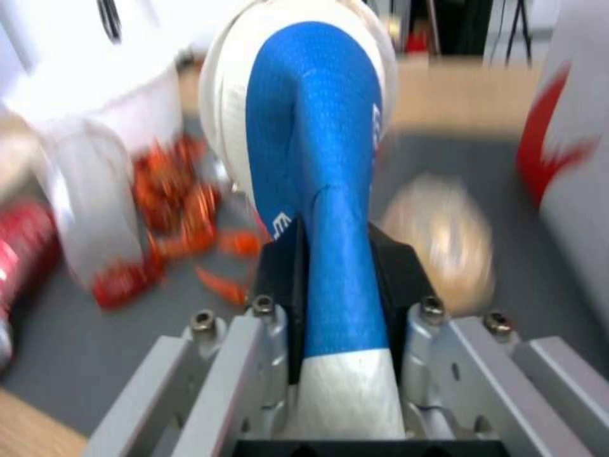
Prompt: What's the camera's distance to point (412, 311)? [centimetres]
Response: Looks like 8.6 centimetres.

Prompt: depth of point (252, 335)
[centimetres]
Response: 7.4 centimetres, roughly.

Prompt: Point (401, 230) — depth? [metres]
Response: Depth: 0.228 metres.

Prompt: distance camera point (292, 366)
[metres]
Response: I'd estimate 0.089 metres.

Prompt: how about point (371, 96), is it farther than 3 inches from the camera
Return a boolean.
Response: true

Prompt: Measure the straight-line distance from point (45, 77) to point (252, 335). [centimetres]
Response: I'd say 58.4 centimetres.

